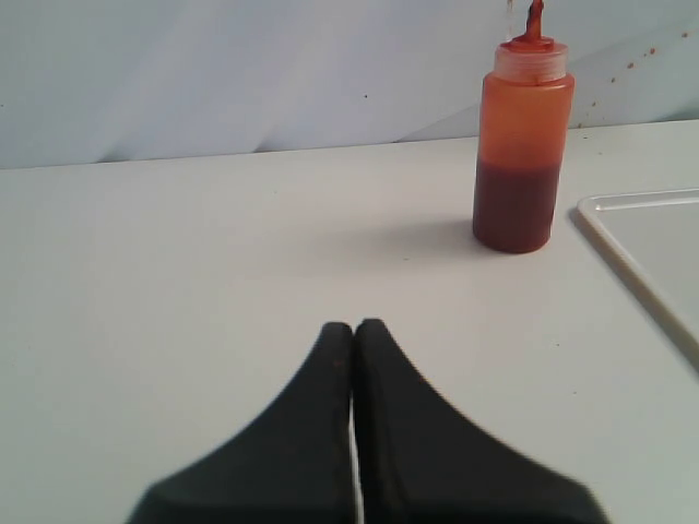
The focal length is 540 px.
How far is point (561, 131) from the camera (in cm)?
42.0
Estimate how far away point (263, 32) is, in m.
0.60
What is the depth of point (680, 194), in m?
0.52
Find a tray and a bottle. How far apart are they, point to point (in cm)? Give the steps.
Tray: at (643, 235), depth ≈ 47.0 cm
Bottle: at (522, 142), depth ≈ 41.7 cm
Offset in the image plane ≈ 14.1 cm
Depth offset = 47.0 - 41.7 = 5.3 cm
Distance = √(offset in the image plane² + depth offset²) = √(14.1² + 5.3²) = 15.1 cm
